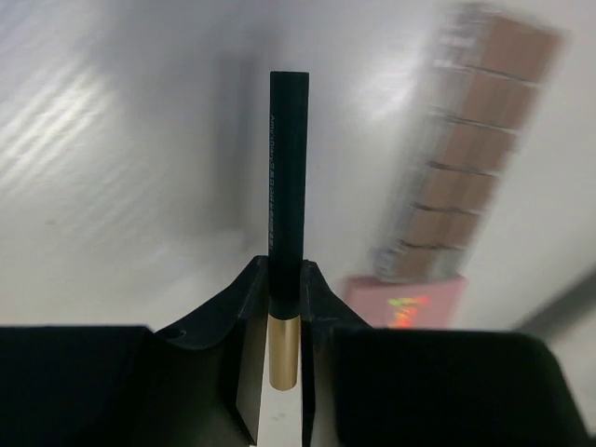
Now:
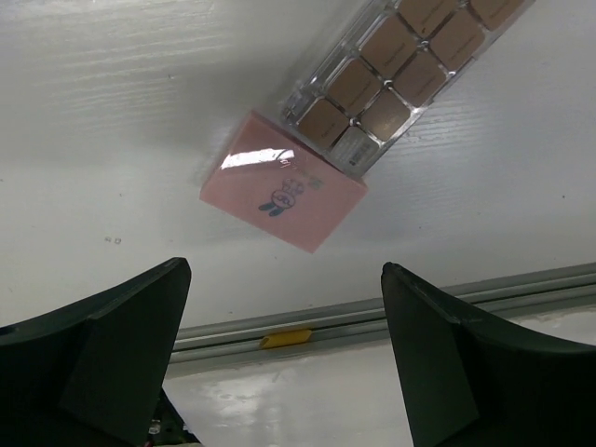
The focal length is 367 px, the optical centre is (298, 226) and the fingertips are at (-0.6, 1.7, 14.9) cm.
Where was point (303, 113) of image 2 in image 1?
[395, 265]
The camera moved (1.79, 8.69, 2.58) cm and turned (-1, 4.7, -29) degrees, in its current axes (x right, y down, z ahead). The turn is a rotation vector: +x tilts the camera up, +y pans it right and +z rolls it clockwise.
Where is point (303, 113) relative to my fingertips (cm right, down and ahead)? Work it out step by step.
Same point in image 1: (395, 265)
Lens distortion: small
Corrected for the turn = (395, 265) rotated by (1, -4.7, 29) degrees = (336, 292)
Parallax in y = 292 - 113 = 179 px
Pixels from centre = 292 - 226 = 66 px
Depth = (focal length · move down - pixels from centre · move ahead) / parallax = (367 · 8.69 - 66 · 2.58) / 179 = (3189.23 - 170.28) / 179 = 3018.95 / 179 = 16.9 cm
Right of the camera = (x - centre x) · depth / focal length = (303 - 298) · 16.9 / 367 = 0.2 cm
Down from the camera = (y - centre y) · depth / focal length = (113 - 226) · 16.9 / 367 = -5.2 cm
Offset = (right, down, depth) - fingertips = (0.2, -5.2, 16.9) - (-0.6, 1.7, 14.9) = (0.8, -6.9, 2.0) cm
Is that point where the fingertips would close? no
